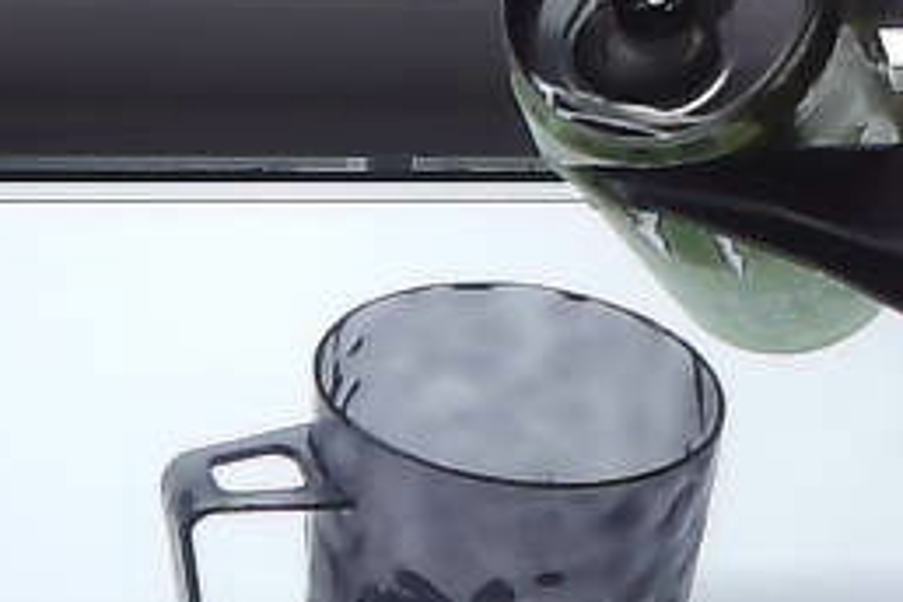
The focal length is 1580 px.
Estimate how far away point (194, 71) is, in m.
0.68
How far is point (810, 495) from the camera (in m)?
0.44
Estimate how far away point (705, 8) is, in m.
0.26
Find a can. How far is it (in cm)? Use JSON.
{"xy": [680, 1], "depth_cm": 26.2}
